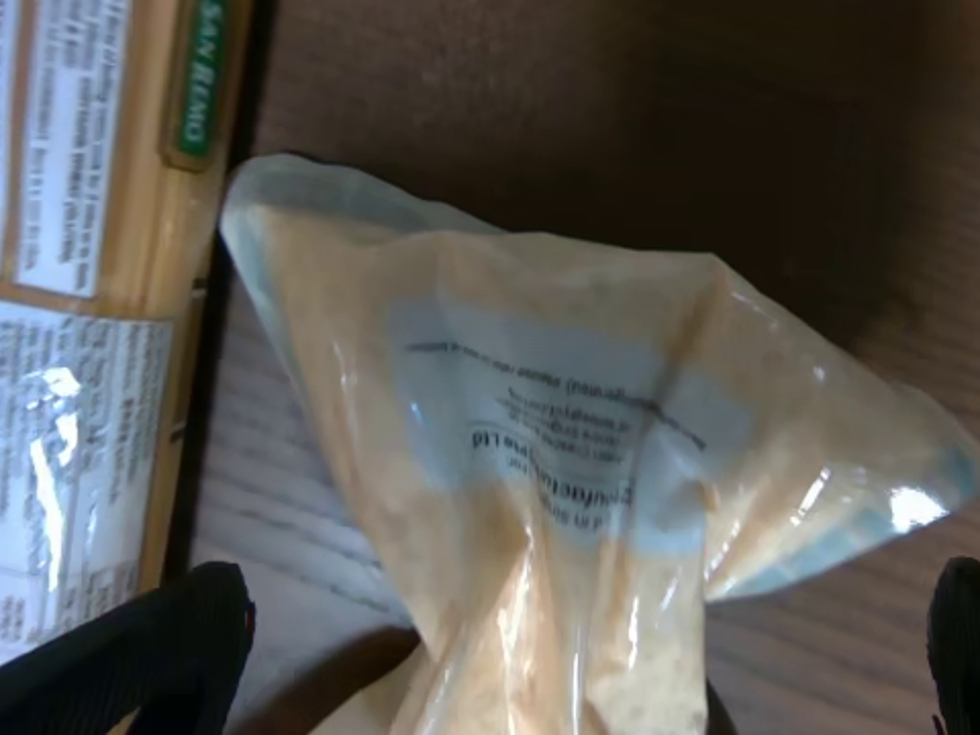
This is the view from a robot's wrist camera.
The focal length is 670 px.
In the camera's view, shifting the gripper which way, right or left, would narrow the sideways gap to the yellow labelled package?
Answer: left
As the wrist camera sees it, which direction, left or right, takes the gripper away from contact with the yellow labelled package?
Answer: right
